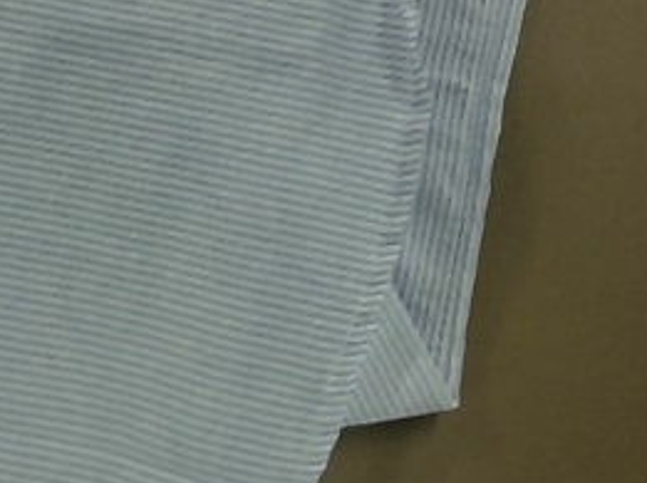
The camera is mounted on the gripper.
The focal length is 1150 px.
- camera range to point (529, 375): 31 cm
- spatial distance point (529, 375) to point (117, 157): 12 cm
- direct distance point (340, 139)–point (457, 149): 3 cm
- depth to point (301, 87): 29 cm
